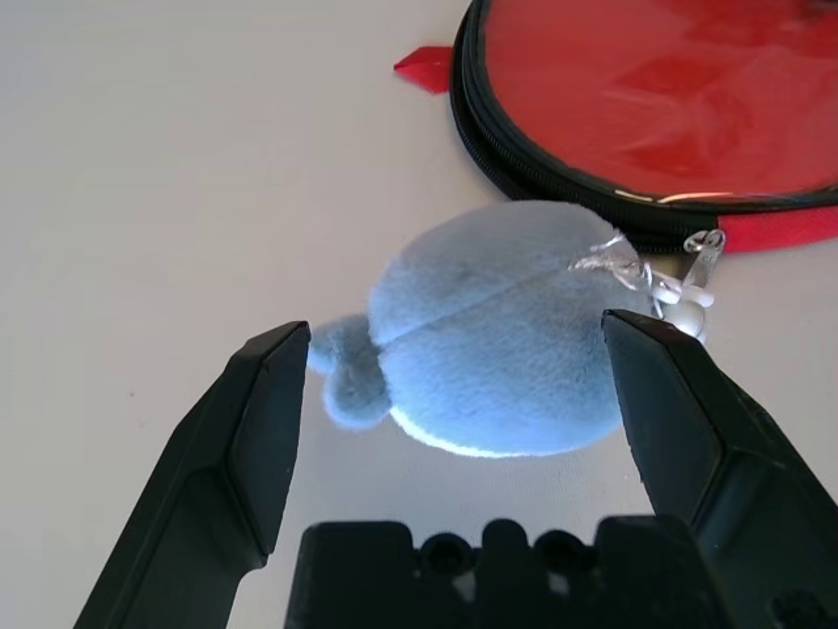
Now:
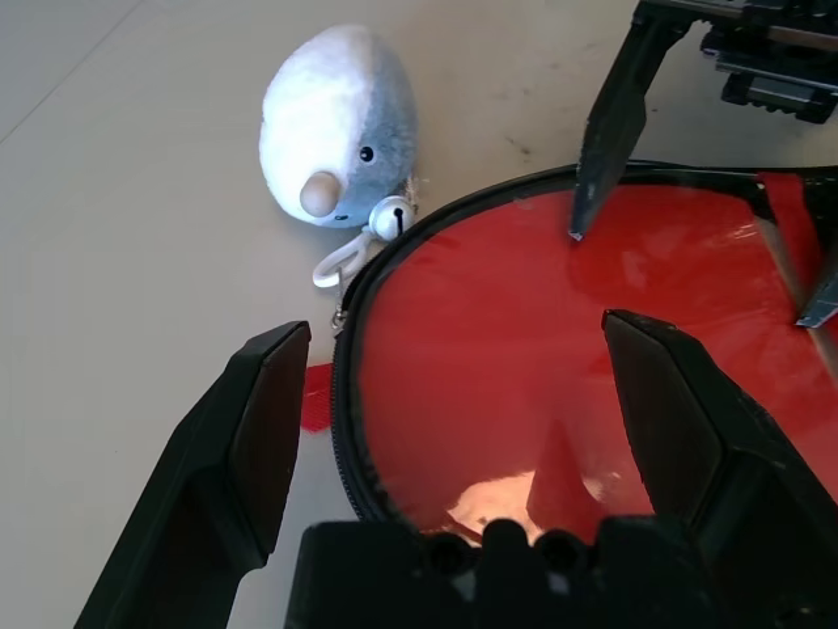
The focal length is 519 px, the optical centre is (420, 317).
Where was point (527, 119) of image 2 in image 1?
out of view
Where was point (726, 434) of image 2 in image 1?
on the gripper
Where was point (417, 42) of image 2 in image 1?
out of view
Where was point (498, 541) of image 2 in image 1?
on the gripper
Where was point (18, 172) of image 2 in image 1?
out of view
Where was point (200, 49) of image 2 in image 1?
out of view
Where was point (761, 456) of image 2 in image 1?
on the gripper
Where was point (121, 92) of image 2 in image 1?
out of view
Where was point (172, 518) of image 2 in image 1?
on the gripper
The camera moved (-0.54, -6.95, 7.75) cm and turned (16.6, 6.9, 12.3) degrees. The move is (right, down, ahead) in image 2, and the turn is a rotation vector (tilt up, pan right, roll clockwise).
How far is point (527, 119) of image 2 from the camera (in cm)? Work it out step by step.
Match in image 1: out of view, so can't triangulate
Depth by eye ≈ 27.3 cm
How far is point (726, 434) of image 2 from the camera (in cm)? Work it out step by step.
Match in image 1: it moves with the camera, so can't triangulate
Depth by eye ≈ 7.5 cm
